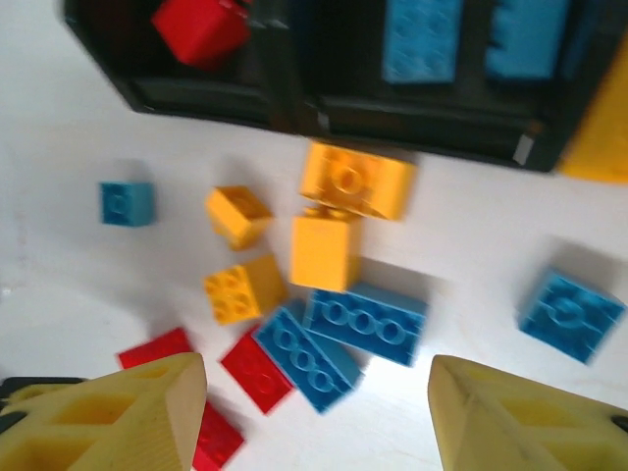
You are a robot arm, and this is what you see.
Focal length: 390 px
Q: Would a person facing the camera need to reach to their right to get the yellow bin at (599, 128)?
A: No
Q: Pushed sideways the long way to the frame's border, which border does the yellow bin at (599, 128) hit, right or left?
A: Left
